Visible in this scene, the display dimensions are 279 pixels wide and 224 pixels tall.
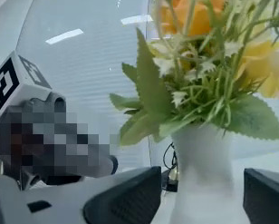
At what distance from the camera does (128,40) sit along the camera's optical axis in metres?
0.578

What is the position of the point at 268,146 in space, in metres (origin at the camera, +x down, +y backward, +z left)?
(0.165, -0.402, -0.534)

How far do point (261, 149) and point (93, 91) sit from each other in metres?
0.781

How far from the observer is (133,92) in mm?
565

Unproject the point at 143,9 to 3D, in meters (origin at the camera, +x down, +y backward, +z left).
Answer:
(-0.465, -0.560, 0.016)

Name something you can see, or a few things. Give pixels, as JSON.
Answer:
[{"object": "white vase", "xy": [208, 216]}]

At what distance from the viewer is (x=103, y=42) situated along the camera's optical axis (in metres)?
0.626

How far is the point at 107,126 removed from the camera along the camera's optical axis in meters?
0.612

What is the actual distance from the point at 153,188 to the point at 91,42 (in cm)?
71.9

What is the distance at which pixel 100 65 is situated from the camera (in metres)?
0.625

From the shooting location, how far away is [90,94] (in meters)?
0.642

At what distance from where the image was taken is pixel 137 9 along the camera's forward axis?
1.875 feet

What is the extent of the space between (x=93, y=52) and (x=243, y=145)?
2.594 ft

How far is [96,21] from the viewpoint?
65.0 centimetres
